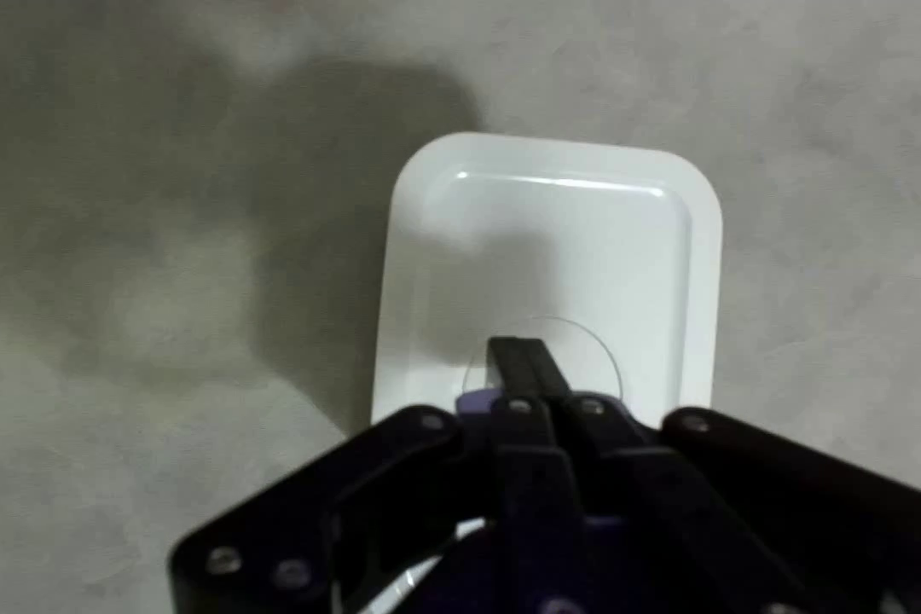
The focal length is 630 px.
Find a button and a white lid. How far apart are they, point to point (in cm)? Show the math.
Button: at (588, 367), depth ≈ 19.6 cm
White lid: at (614, 248), depth ≈ 19.5 cm
Gap across the image ≈ 3.8 cm
Depth gap = 19.6 - 19.5 = 0.1 cm
Distance = √(gap across the image² + depth gap²) = √(3.8² + 0.1²) = 3.8 cm
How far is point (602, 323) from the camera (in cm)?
19.6
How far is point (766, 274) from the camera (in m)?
0.370
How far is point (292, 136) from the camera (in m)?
0.345
